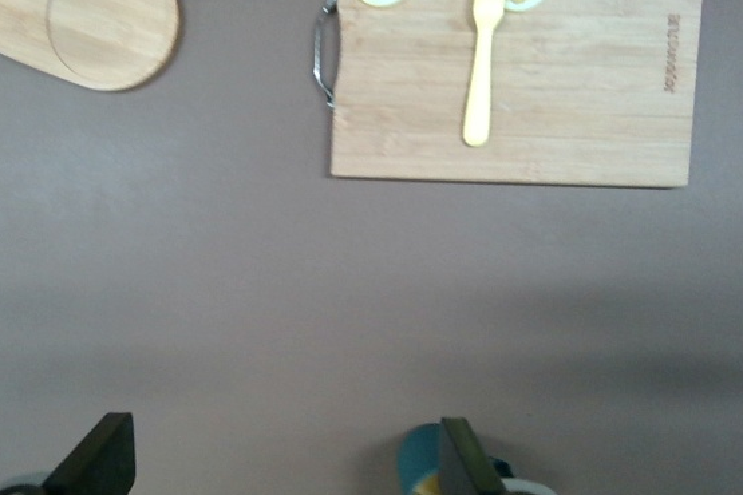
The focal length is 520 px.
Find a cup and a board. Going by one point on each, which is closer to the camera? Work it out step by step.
Cup: pixel (419, 476), depth ≈ 42.3 cm
Board: pixel (584, 83), depth ≈ 47.4 cm
Compare the depths: 42.3 < 47.4
Answer: cup
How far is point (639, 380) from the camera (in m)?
0.50
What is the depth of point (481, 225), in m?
0.50
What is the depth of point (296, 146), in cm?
50.3
